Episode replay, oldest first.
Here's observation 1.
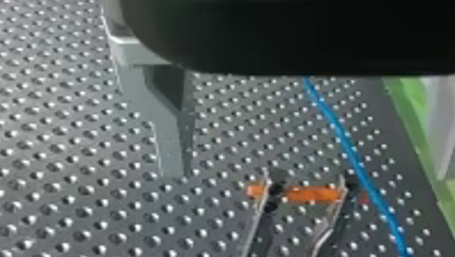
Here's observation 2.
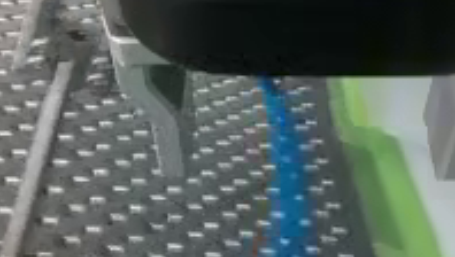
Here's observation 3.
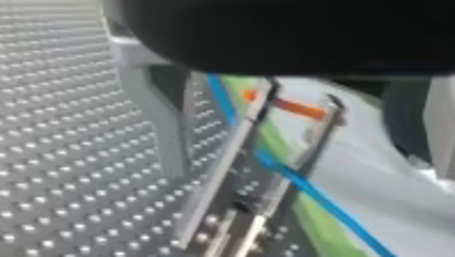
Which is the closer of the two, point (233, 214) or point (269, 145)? point (233, 214)
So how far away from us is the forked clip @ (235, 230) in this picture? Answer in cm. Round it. approx. 22 cm
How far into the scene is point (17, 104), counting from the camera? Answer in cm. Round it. approx. 49 cm
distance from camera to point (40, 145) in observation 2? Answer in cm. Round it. approx. 26 cm
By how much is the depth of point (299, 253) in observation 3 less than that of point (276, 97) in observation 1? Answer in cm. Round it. 10 cm
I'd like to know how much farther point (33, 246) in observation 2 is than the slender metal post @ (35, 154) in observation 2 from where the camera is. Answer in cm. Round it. approx. 5 cm
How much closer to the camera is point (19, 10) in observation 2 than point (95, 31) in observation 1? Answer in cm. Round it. 16 cm
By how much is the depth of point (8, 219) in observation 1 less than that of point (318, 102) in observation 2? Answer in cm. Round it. 10 cm
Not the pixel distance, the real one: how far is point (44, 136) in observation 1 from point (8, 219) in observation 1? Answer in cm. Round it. approx. 8 cm
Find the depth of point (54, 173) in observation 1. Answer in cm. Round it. approx. 44 cm
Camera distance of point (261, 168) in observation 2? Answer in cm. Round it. approx. 42 cm
